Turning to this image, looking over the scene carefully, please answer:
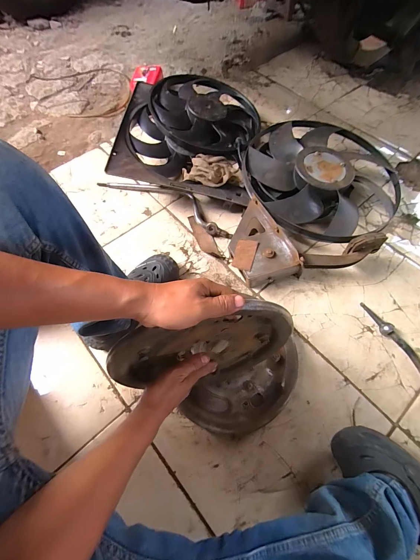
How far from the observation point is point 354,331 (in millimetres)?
621

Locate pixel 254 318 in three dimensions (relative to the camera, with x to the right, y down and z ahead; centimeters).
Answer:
(6.4, 5.7, 37.8)

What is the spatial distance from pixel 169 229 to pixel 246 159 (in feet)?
1.031

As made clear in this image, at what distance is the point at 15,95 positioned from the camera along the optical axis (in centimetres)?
101.7

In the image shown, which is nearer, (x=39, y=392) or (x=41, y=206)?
(x=41, y=206)

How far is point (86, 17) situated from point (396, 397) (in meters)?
1.977

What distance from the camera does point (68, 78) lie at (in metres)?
1.078

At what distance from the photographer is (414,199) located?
779 mm

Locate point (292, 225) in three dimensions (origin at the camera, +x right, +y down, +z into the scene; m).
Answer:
(0.213, -0.141, 0.670)

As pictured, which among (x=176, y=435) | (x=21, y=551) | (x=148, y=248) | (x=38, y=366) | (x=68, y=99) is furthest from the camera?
(x=68, y=99)

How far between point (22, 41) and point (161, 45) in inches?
25.43

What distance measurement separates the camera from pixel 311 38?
3.575 ft

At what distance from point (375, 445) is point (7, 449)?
0.549 meters

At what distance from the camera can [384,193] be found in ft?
2.589

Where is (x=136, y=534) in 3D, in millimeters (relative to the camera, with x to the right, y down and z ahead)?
(-89, 309, 314)

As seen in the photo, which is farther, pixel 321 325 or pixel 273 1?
pixel 273 1

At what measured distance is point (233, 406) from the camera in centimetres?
54.5

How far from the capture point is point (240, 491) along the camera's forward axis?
496 millimetres

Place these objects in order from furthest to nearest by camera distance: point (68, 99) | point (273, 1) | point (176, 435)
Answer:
point (273, 1) > point (68, 99) > point (176, 435)

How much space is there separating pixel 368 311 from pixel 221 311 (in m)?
0.491

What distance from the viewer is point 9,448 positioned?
0.959ft

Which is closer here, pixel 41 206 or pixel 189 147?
pixel 41 206

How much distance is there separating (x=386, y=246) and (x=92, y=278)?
2.530ft
